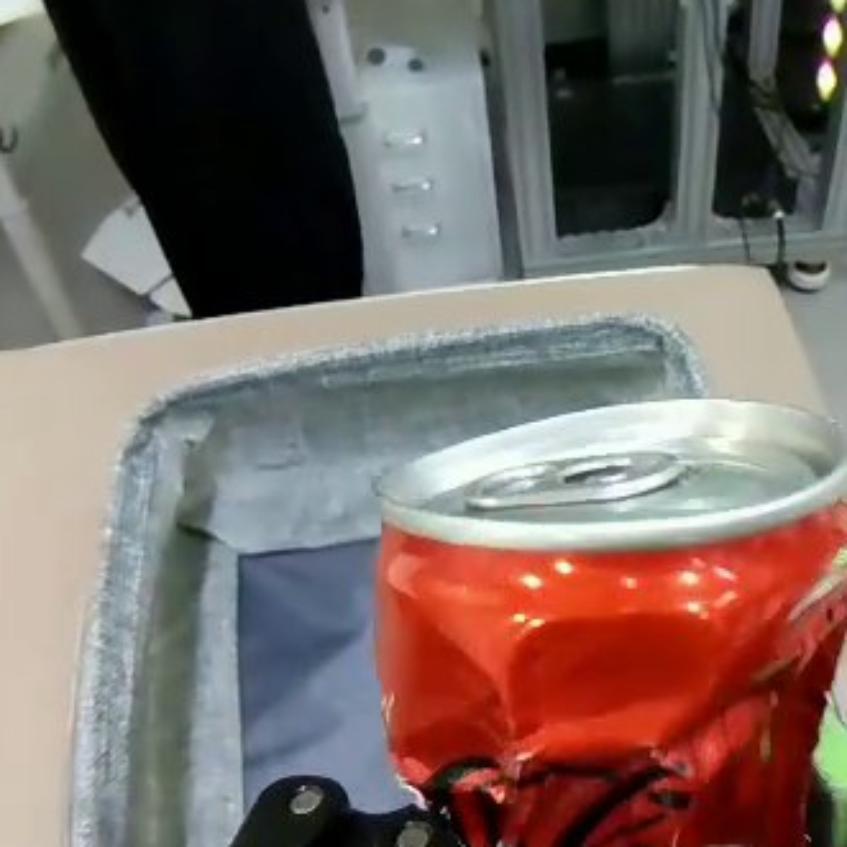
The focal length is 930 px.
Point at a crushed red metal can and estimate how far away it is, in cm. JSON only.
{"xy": [623, 589], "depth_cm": 10.3}
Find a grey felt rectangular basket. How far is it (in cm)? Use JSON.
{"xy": [257, 459], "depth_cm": 37.4}
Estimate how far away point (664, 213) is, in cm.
159.5
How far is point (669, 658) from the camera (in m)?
0.102
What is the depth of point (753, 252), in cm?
164.2
